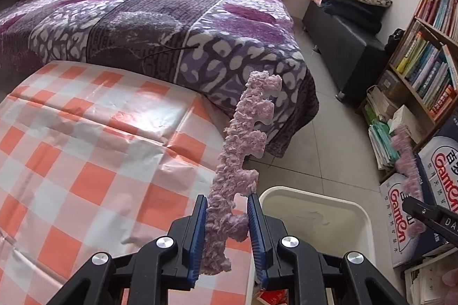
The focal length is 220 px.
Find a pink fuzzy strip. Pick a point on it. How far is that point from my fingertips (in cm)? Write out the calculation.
Where the fingertips would meet: at (227, 205), depth ≈ 13.1 cm
Pink fuzzy strip: at (232, 180), depth ≈ 12.4 cm
Ahead = object depth - fingertip depth = 12.4 - 13.1 = -0.7 cm
Right of the fingertips ≈ 0.3 cm
Down from the fingertips ≈ -1.7 cm
Straight-line distance = √(ahead² + right² + down²) = √((-0.7)² + 0.3² + (-1.7)²) = 1.9 cm
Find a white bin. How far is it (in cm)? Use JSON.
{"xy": [335, 226], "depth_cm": 36.9}
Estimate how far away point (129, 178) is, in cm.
27.3
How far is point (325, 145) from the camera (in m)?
0.821
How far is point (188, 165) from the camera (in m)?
0.312
